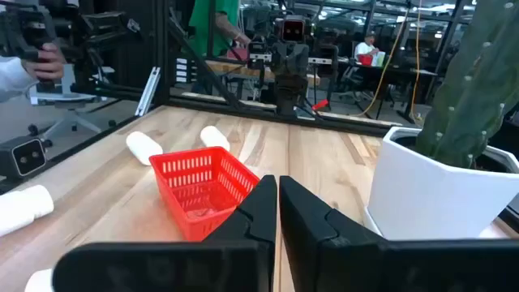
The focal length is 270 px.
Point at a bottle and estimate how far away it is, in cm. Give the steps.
Pixel: (27, 203)
Edge pixels: (15, 192), (29, 224)
Apparent span = sqrt((29 - 15)**2 + (224 - 192)**2) = 35 px
Physical span ~ 3.8 cm
Depth = focal length * physical span / apparent span = 270 * 3.8 / 35 = 29.3 cm
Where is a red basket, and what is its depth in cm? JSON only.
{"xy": [206, 182], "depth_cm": 41.6}
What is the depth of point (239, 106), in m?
0.771
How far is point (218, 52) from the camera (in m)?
2.017
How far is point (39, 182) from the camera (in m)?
0.367
